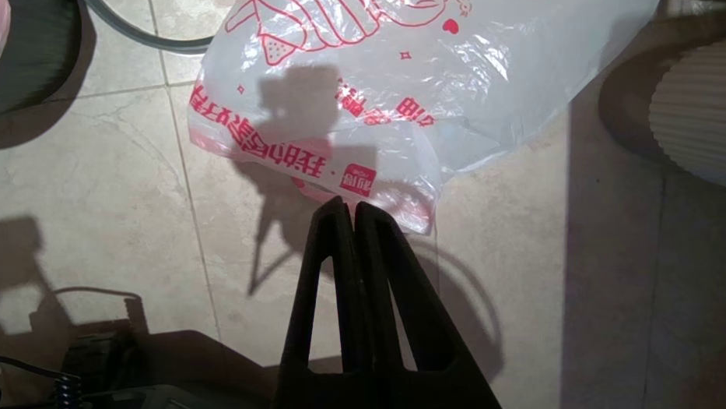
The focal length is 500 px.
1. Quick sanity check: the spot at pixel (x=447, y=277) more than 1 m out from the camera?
Nope.
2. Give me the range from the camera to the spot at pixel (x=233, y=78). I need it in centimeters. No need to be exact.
51 cm.
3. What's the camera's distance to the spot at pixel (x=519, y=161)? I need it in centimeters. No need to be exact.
67 cm.
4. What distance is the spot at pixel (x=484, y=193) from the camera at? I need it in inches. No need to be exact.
26 in.
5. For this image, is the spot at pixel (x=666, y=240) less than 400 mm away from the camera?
Nope.
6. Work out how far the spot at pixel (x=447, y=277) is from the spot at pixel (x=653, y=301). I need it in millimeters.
305 mm.
